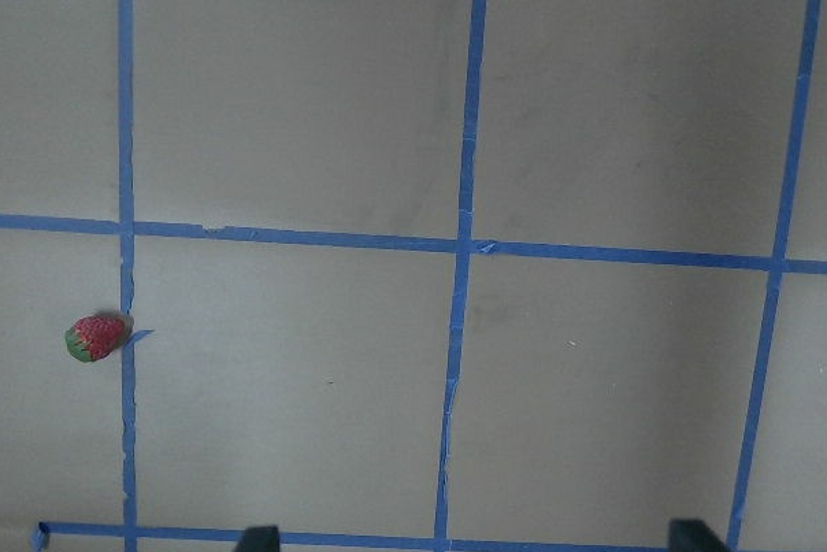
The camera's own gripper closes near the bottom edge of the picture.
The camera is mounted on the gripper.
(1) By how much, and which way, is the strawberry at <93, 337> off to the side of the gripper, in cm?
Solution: 24.5 cm left
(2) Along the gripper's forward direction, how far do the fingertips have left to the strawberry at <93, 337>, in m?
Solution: 0.284 m
